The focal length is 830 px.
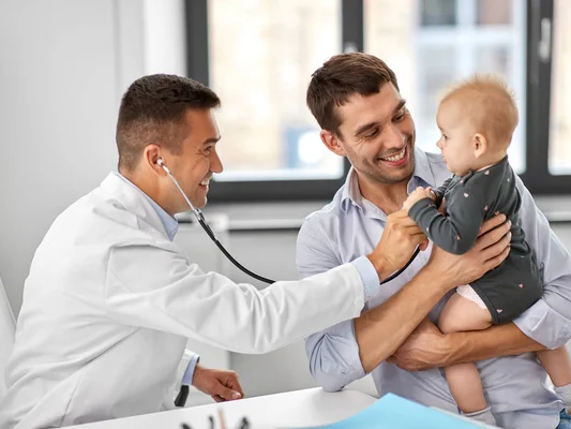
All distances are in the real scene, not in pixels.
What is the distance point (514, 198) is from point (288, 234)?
62.6 inches

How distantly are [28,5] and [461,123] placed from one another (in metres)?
2.05

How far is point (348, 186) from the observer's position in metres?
1.77

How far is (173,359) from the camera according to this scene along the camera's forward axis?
154 centimetres

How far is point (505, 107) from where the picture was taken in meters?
1.43

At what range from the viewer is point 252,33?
3344mm

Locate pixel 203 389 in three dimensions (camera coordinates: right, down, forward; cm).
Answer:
(-18, 38, 179)

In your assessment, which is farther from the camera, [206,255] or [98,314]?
[206,255]

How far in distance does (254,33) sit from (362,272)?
2.08 meters

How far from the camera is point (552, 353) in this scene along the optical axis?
1652 millimetres

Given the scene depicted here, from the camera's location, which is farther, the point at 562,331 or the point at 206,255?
the point at 206,255

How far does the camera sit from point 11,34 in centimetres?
298

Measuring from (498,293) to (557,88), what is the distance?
201 cm

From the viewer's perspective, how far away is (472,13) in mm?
3355

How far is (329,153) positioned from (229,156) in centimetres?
41

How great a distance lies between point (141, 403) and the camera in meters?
1.53

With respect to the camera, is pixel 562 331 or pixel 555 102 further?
pixel 555 102

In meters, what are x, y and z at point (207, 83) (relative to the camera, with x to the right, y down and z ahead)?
(-0.32, -0.53, 3.34)

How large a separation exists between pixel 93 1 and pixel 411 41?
1257mm

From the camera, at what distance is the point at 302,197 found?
11.0ft

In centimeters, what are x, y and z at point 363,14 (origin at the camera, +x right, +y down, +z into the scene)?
(31, -79, 327)
